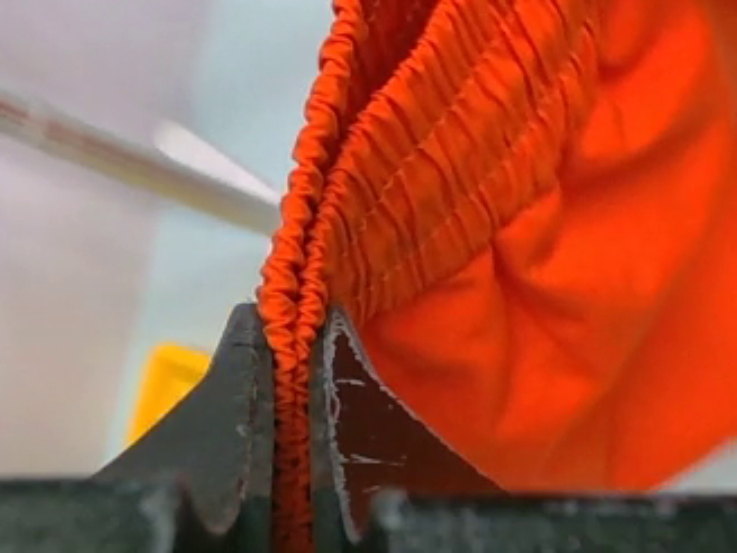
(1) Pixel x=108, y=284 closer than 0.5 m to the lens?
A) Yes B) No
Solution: B) No
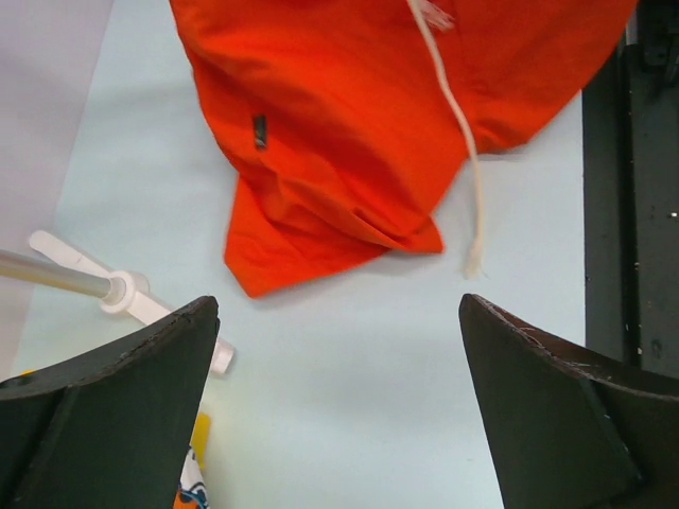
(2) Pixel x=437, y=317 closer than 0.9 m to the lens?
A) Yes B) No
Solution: A) Yes
